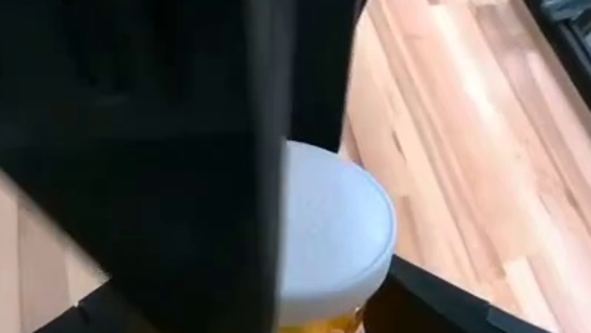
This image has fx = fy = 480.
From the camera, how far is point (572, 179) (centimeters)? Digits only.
46.1
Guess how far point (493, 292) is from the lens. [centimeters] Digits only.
39.4
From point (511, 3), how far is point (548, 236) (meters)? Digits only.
0.265
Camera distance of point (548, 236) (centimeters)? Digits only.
42.8
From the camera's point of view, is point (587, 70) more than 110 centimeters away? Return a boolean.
false
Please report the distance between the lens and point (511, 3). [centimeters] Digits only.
55.6
